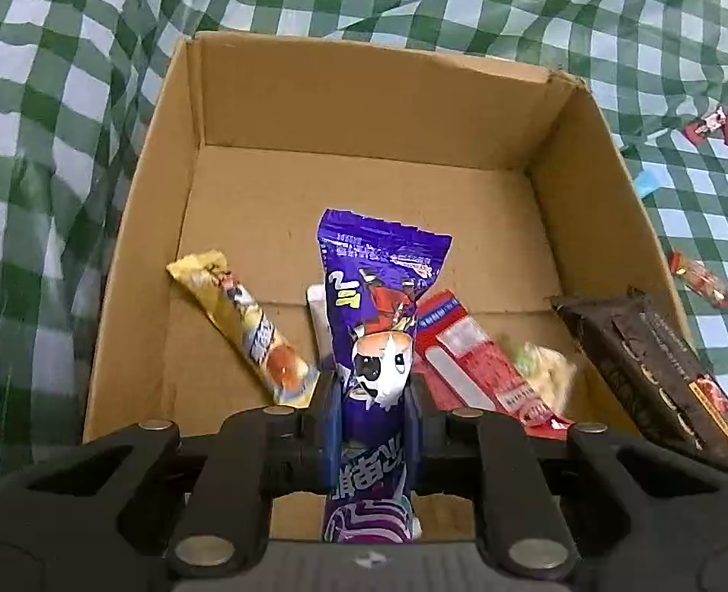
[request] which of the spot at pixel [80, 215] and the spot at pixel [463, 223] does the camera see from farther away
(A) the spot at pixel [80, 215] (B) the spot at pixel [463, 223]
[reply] B
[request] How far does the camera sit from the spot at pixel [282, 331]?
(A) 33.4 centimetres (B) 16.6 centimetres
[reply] A
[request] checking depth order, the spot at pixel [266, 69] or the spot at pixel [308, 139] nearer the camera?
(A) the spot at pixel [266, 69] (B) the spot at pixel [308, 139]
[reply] A
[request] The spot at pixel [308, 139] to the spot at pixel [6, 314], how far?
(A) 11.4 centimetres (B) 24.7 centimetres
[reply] B
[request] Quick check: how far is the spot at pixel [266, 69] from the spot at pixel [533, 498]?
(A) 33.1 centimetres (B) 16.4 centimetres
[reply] A
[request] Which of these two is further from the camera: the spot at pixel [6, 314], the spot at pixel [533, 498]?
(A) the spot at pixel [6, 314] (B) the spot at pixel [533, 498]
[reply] A
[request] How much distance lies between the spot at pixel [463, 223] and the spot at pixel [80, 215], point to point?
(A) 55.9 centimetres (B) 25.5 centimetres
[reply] B
